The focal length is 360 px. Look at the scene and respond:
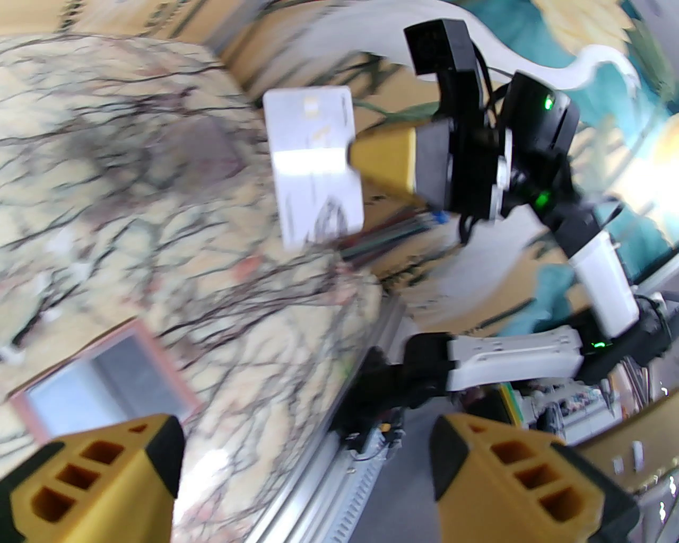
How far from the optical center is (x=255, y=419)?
0.346 meters

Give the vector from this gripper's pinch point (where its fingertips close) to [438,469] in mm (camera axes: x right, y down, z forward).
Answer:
(44, 16, -7)

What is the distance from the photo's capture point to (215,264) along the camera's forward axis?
0.415 m

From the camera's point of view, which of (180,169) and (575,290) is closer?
(180,169)

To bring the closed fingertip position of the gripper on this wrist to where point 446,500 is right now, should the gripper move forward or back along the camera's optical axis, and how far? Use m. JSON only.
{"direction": "back", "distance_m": 0.017}

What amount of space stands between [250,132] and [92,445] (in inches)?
25.17

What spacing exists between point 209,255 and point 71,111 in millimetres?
265

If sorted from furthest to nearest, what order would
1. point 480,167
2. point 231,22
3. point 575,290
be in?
1. point 231,22
2. point 575,290
3. point 480,167

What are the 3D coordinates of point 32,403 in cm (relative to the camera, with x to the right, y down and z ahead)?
(-20.8, 10.8, 18.3)

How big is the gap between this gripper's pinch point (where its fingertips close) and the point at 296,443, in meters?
0.322

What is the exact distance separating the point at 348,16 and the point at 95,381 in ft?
2.472

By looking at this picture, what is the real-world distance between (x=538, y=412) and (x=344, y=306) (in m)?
1.115

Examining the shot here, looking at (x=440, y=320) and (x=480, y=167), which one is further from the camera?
(x=440, y=320)

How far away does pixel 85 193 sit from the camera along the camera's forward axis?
313 mm

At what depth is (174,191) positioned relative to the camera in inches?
16.47

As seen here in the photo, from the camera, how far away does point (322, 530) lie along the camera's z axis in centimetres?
31.6

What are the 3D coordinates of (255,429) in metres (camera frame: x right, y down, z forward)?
(-0.055, 0.177, 0.338)

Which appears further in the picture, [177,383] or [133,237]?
[133,237]

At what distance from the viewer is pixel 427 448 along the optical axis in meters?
0.559

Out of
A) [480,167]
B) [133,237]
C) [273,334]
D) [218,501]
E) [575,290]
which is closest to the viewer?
[480,167]

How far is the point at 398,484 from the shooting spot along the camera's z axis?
0.453 metres

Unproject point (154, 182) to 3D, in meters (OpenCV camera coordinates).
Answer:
(-0.188, -0.097, 0.398)

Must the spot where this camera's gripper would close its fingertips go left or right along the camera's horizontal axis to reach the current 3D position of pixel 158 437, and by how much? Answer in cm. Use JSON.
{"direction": "left", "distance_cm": 3.3}

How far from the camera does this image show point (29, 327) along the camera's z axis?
0.215m

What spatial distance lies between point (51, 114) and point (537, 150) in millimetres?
514

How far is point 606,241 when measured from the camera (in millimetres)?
256

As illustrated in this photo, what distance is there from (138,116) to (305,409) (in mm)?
449
